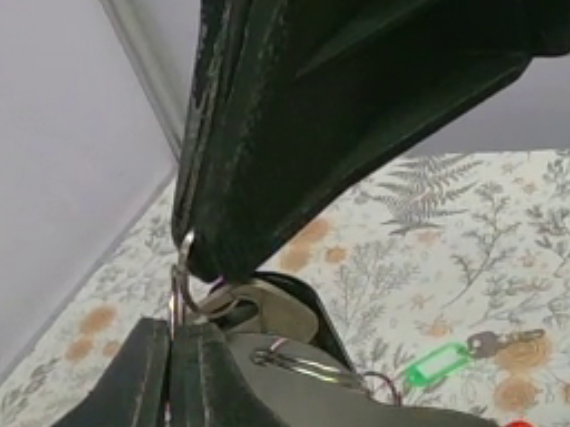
Q: I want to know how far the spot at pixel 315,259 is from the camera.
A: 79 cm
Q: Can you tell how far the spot at pixel 433,61 is from the camera?
A: 17 cm
Q: Depth to the spot at pixel 499,27, please.
A: 17 cm
Q: How much distance separates the camera from the spot at pixel 399,274?
A: 73 cm
